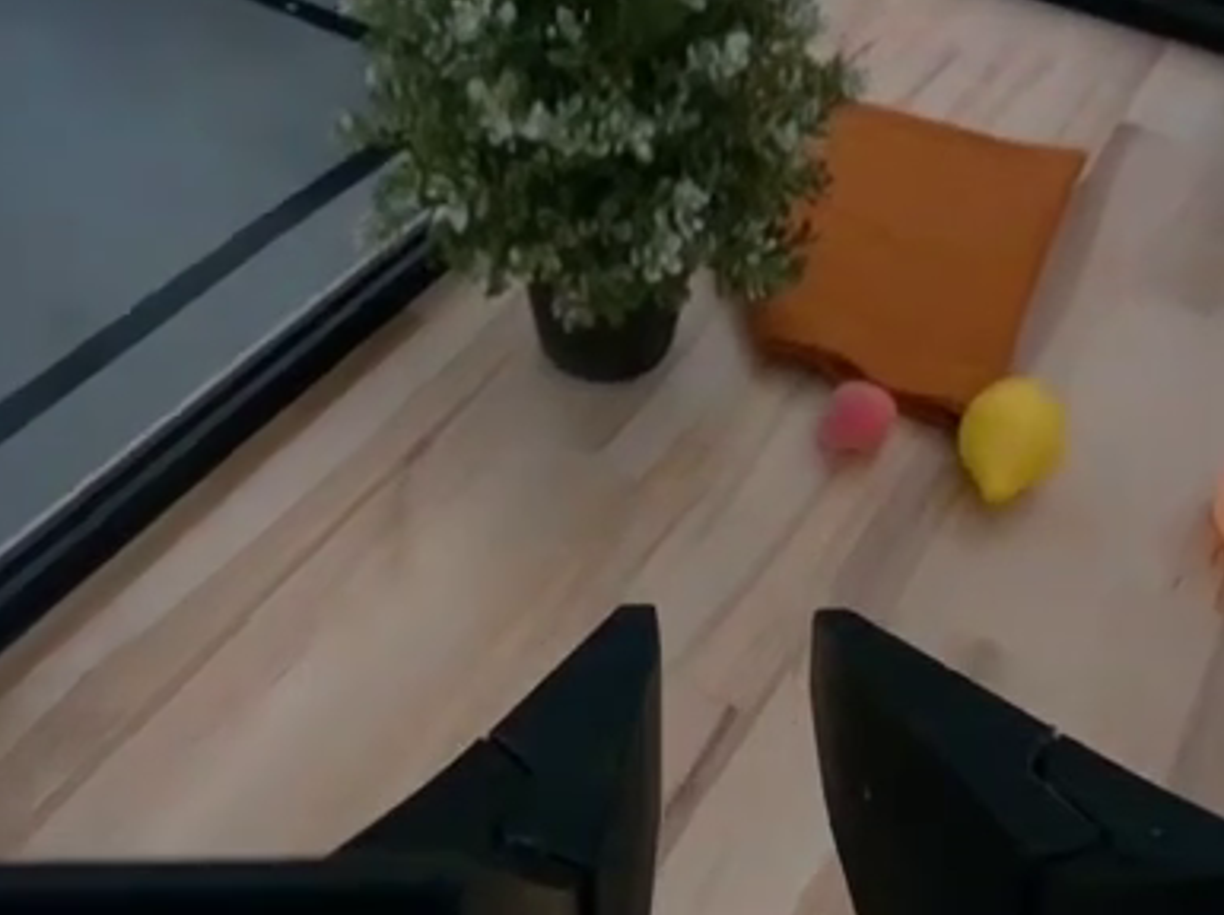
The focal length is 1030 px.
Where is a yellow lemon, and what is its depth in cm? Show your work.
Position in the image: (1009, 430)
Endpoints: (963, 464), (1060, 408)
Size in pixels = sqrt((1060 - 963)^2 + (464 - 408)^2) = 112 px
Physical size: about 4.5 cm
Depth = focal length * physical size / size in pixels = 1030 * 4.5 / 112 = 41.4 cm
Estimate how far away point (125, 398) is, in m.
1.65
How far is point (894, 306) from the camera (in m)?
0.50
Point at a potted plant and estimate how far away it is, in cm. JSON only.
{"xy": [608, 93], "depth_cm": 33.5}
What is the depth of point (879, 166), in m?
0.58
